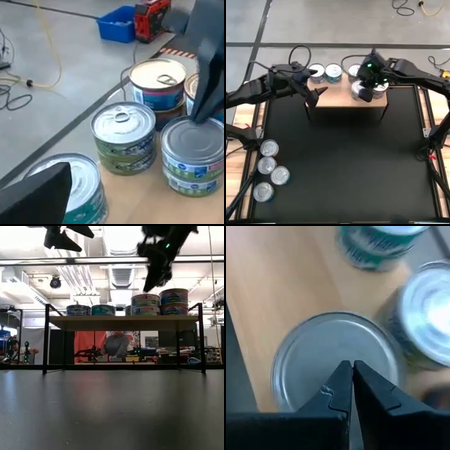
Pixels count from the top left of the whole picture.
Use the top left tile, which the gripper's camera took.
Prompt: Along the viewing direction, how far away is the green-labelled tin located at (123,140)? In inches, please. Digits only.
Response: 12.9

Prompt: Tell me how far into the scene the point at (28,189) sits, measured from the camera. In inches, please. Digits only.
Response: 3.2

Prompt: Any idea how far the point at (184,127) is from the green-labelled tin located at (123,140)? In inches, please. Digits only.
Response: 3.0

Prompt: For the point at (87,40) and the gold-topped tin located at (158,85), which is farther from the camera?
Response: point at (87,40)

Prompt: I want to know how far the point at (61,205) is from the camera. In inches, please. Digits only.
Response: 3.9

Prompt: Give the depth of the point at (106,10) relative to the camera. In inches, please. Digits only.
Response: 155.7

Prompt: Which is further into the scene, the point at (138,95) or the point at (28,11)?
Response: point at (28,11)

